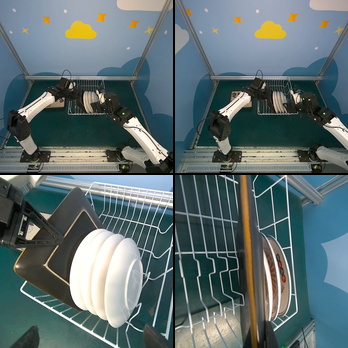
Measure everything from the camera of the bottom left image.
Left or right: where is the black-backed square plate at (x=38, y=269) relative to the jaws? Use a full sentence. To center on the black-backed square plate at (x=38, y=269), the arm must translate left.
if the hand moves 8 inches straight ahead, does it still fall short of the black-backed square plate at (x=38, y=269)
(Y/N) N.
